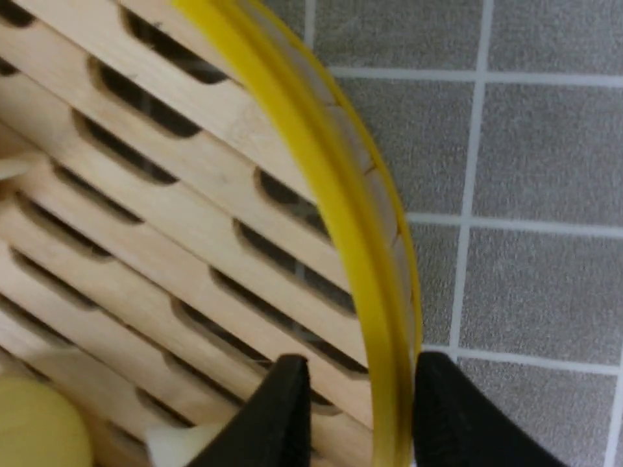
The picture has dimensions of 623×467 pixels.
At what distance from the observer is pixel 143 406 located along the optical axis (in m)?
0.165

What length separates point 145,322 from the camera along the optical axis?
0.161 metres

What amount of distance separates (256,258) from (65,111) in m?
0.061

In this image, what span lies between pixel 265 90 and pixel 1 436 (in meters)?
0.107

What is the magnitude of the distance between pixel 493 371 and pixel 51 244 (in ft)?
0.426

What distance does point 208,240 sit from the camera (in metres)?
0.153

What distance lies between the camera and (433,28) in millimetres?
157

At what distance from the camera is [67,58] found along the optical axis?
0.497ft

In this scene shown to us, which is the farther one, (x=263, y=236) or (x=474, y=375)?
(x=474, y=375)

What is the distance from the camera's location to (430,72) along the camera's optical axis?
0.160 meters

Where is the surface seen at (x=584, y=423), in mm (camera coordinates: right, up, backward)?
(81, -57, -171)

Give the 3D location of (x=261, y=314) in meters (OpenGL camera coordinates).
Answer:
(-0.013, -0.022, -0.156)

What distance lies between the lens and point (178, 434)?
15.9cm

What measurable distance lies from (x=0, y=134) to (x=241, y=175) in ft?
0.213

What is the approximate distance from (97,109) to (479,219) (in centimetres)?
10.6

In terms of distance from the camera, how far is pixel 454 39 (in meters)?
0.157

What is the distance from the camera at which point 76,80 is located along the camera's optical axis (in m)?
0.152

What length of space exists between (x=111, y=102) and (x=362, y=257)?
0.274 ft

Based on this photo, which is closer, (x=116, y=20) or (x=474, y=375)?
(x=116, y=20)

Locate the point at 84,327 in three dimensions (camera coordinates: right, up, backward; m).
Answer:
(-0.062, -0.026, -0.164)
